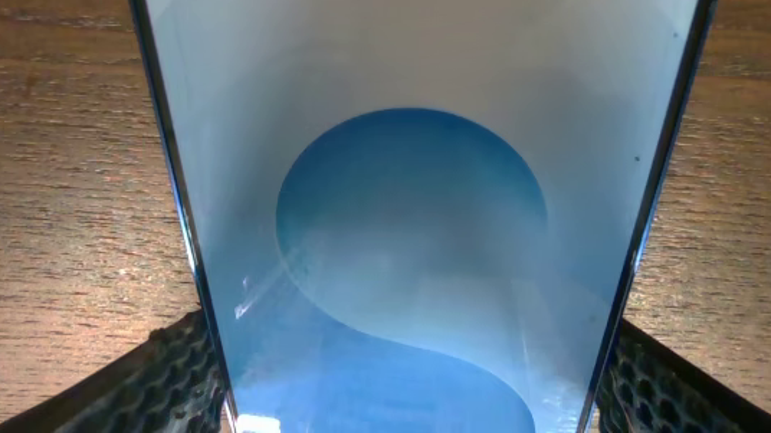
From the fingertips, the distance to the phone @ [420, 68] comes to 5.8 cm.
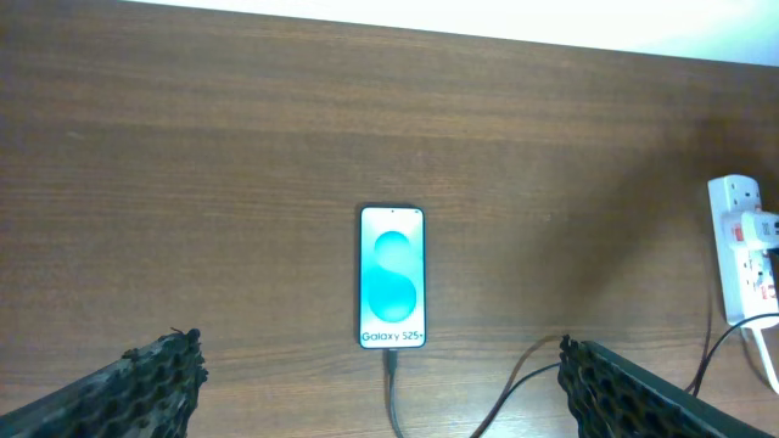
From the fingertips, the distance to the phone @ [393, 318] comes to 35.2 cm.
